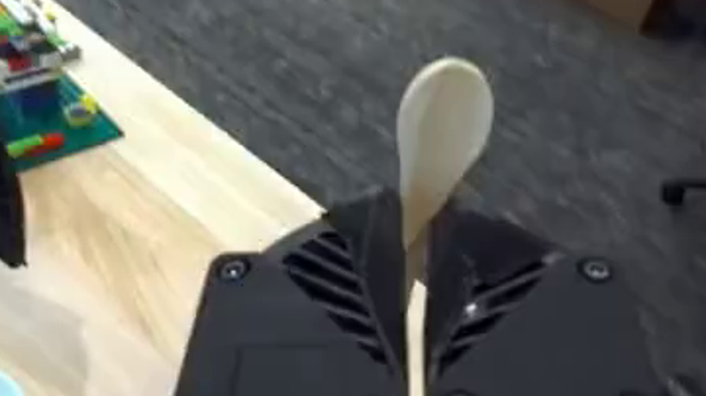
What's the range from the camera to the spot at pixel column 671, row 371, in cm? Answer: Roughly 165.6cm from the viewpoint.
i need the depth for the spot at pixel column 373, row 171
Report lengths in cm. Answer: Approximately 202.0cm.
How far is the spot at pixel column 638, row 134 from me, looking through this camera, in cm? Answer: The camera is 236.8cm from the spot at pixel column 638, row 134.
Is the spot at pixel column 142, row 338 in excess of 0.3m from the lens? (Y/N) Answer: Y
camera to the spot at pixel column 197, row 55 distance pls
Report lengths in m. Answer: That's 2.291m.
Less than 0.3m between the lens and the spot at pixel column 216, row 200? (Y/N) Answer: N
